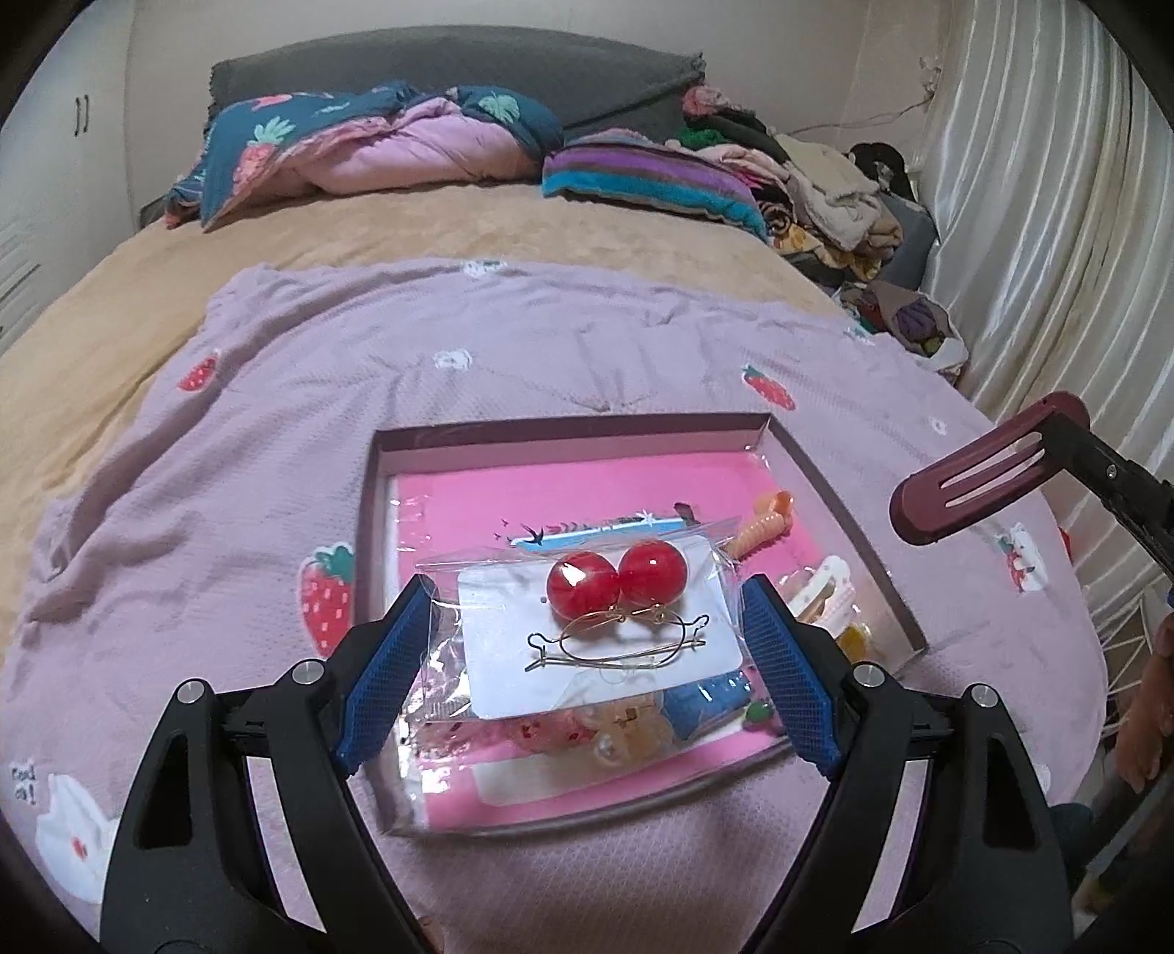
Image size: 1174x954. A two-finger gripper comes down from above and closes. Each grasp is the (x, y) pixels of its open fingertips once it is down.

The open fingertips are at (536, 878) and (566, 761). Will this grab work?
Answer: Yes

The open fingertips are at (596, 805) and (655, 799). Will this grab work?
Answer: No

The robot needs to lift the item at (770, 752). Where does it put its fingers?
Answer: [[618, 776], [635, 829]]

